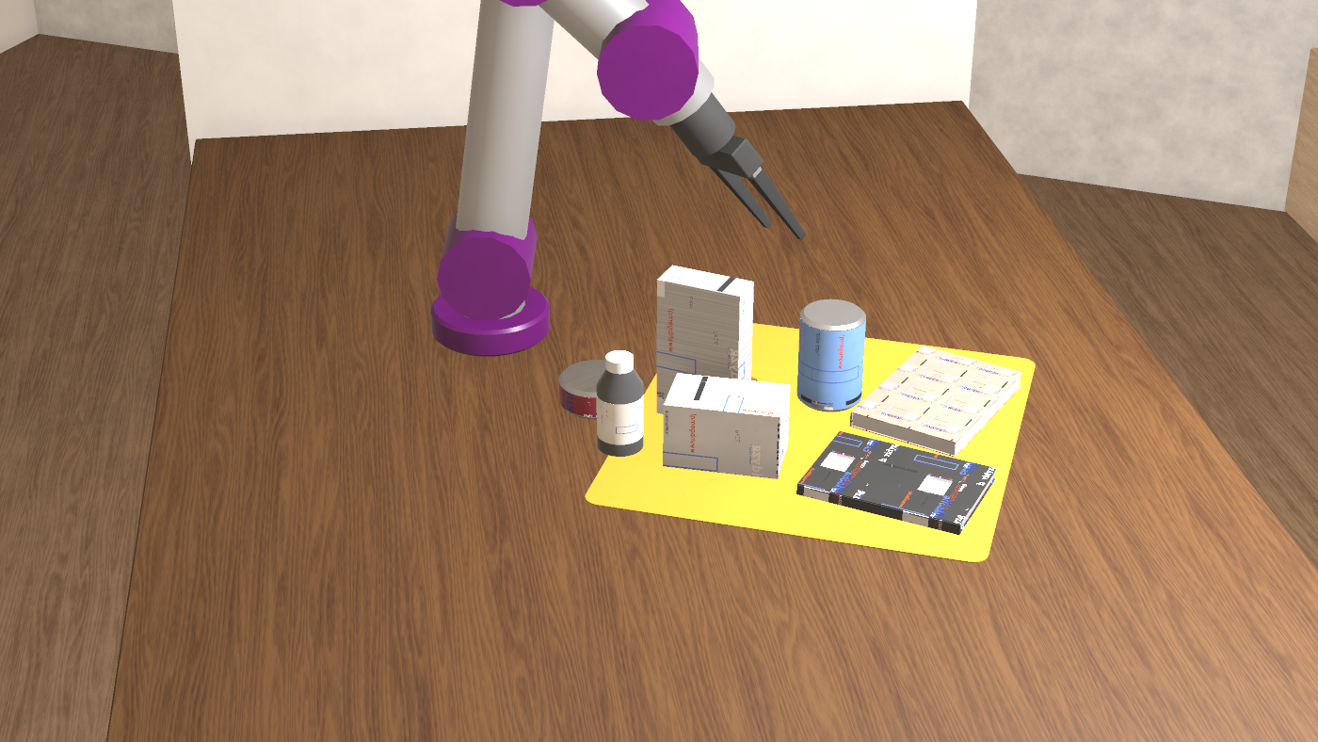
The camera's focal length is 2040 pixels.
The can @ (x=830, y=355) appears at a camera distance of 2.28 m.
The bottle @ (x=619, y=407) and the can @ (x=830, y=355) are 0.25 m apart.
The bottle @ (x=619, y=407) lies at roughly 2.20 m from the camera.
